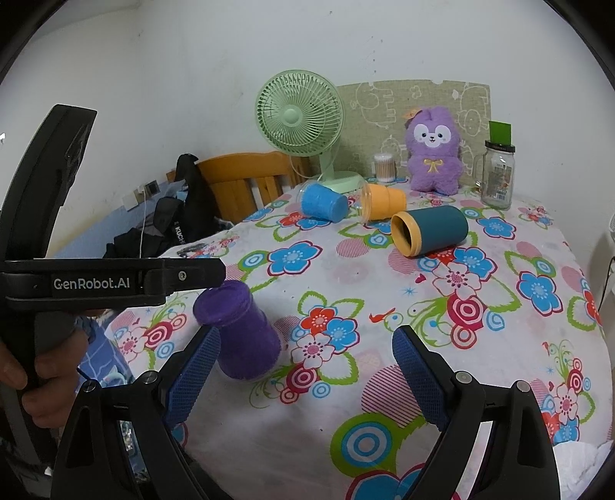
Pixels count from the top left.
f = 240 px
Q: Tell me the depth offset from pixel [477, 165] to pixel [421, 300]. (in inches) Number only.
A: -8.6
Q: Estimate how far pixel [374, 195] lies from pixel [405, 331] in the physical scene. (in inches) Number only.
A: 12.2
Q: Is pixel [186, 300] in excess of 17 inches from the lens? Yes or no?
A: No.
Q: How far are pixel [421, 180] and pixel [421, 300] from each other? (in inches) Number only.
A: 14.3
